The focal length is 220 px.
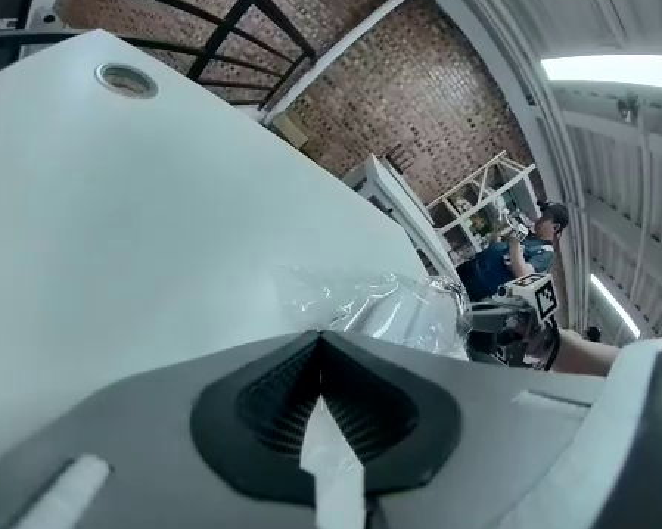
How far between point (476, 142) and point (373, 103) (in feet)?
4.526

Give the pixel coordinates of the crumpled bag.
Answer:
(403, 311)

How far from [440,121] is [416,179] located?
76.6 centimetres

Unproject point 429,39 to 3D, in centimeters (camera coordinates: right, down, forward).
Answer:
(113.2, -236.2, 153.5)

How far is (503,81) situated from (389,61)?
4.533ft

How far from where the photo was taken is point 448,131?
2.178 metres

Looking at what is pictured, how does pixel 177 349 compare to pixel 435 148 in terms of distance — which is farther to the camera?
pixel 435 148

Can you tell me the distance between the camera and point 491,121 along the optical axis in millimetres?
2008

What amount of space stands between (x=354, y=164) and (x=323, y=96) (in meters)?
0.907

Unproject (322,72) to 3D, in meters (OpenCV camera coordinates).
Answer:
(-0.078, -2.114, 1.900)

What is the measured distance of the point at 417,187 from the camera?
2.677 m

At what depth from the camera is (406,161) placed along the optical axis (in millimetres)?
2474

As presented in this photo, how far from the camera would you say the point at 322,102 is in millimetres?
2124

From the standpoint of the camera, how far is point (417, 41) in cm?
157.7

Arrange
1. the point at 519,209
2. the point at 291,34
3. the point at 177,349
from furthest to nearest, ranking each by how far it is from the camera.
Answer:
the point at 519,209, the point at 291,34, the point at 177,349

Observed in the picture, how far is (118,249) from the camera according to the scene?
0.301ft

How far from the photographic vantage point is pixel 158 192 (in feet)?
0.404

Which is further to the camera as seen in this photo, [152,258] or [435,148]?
[435,148]
